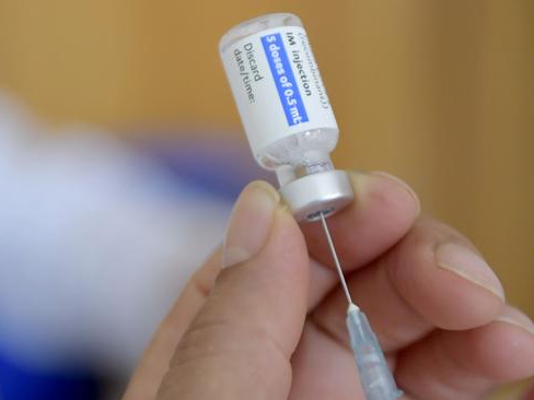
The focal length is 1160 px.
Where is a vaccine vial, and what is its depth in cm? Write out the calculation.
Position in the image: (287, 112)
Edges: (252, 20), (324, 214)
Span in pixels = sqrt((324 - 252)^2 + (214 - 20)^2) = 207 px
Physical span ≈ 3.9 cm
Distance from the camera = focal length * physical span / span in pixels = 1160 * 3.9 / 207 = 21.9 cm
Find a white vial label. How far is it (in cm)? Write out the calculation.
Position in the image: (277, 85)
Edges: (258, 32), (293, 133)
Span in pixels = sqrt((293 - 258)^2 + (133 - 32)^2) = 107 px
Physical span ≈ 2.0 cm
Distance from the camera = focal length * physical span / span in pixels = 1160 * 2.0 / 107 = 21.7 cm
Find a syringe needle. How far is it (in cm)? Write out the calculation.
Position in the image: (336, 259)
Edges: (321, 212), (350, 305)
Span in pixels = sqrt((350 - 321)^2 + (305 - 212)^2) = 97 px
Physical span ≈ 1.9 cm
Distance from the camera = focal length * physical span / span in pixels = 1160 * 1.9 / 97 = 22.7 cm
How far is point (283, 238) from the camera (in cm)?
21.5
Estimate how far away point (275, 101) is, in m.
0.216
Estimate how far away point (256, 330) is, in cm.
20.6
